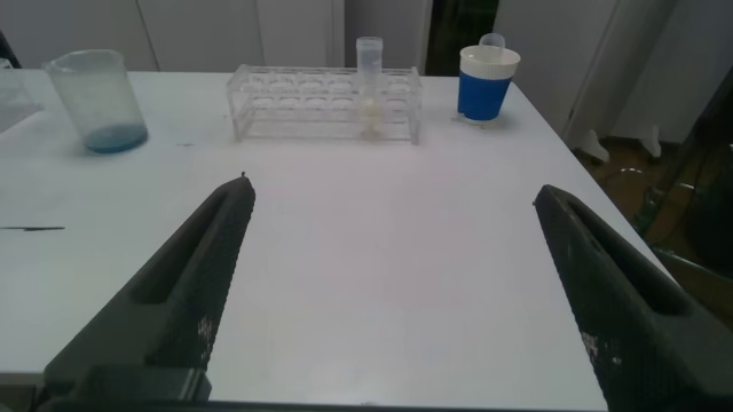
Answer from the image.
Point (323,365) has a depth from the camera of 25.6 cm.
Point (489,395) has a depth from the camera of 24.2 cm.
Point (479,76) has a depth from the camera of 48.2 cm.
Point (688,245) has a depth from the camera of 134.3 cm.
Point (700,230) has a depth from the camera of 129.4 cm.
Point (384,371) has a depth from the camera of 25.3 cm.
